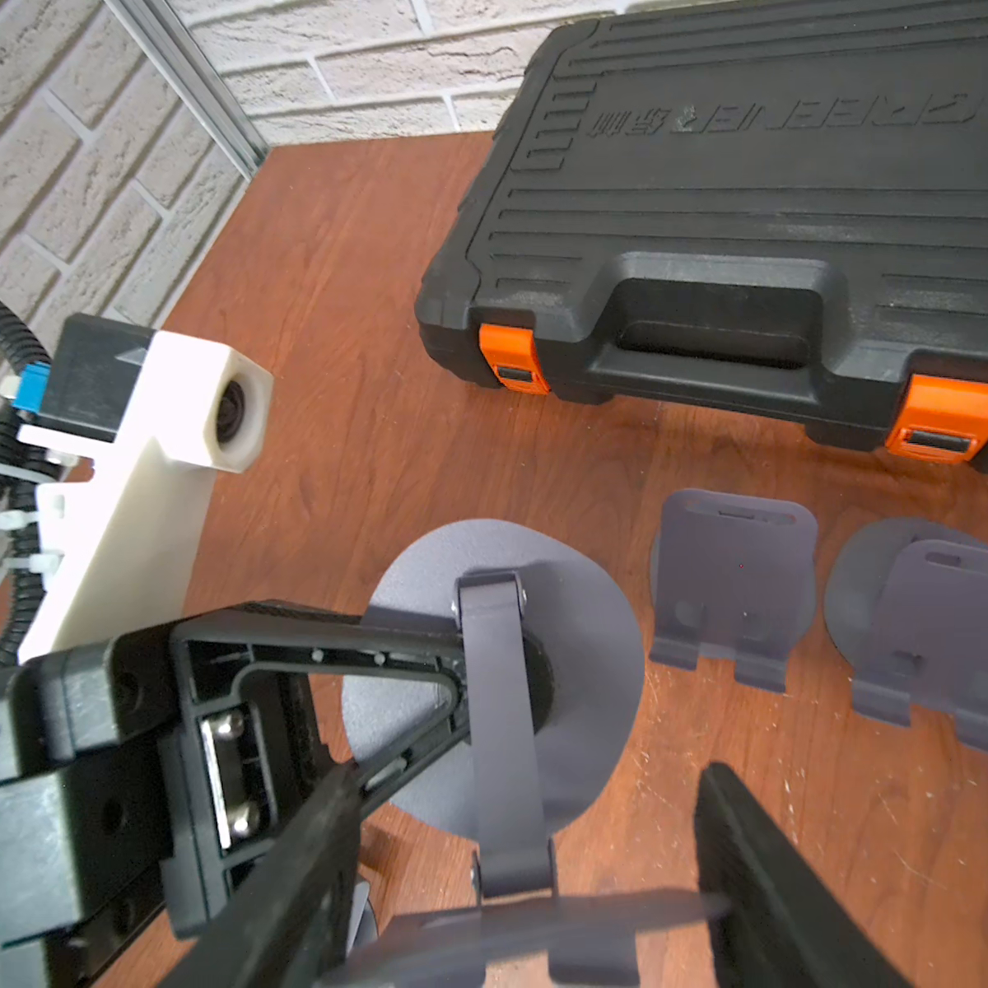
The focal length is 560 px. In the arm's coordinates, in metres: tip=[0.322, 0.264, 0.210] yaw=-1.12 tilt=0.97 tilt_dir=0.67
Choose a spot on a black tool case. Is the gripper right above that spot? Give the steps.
Black tool case: pixel (792, 203)
Going straight down, the gripper lands at: (659, 795)
Offset right in the image ≈ 0.100 m
Offset up in the image ≈ 0.258 m
Image right, in the arm's axes = (cos(yaw), sin(yaw)) = (cos(-1.12), sin(-1.12)) = (0.436, -0.900)
Image up, in the arm's axes = (-sin(yaw), cos(yaw)) = (0.900, 0.436)
Move = offset right × image right + offset up × image up = 0.100 × (0.436, -0.900) + 0.258 × (0.900, 0.436) = (0.276, 0.022) m
Goal = tip + move = (0.322, 0.264) + (0.276, 0.022) = (0.598, 0.286) m
Length of the move = √(0.276² + 0.022²) = 0.277 m
Lined up (within 0.02 m)? 0.277 ≥ 0.02, so no
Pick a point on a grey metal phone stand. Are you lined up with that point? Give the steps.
Grey metal phone stand: pixel (957, 626)
Going straight down, the gripper lands at: (659, 795)
Offset right in the image ≈ 0.121 m
Offset up in the image ≈ 0.054 m
Image right, in the arm's axes = (cos(yaw), sin(yaw)) = (cos(-1.12), sin(-1.12)) = (0.436, -0.900)
Image up, in the arm's axes = (-sin(yaw), cos(yaw)) = (0.900, 0.436)
Move = offset right × image right + offset up × image up = 0.121 × (0.436, -0.900) + 0.054 × (0.900, 0.436) = (0.101, -0.085) m
Goal = tip + move = (0.322, 0.264) + (0.101, -0.085) = (0.423, 0.179) m
Length of the move = √(0.101² + (-0.085)²) = 0.132 m
Lined up (within 0.02 m)? 0.132 ≥ 0.02, so no
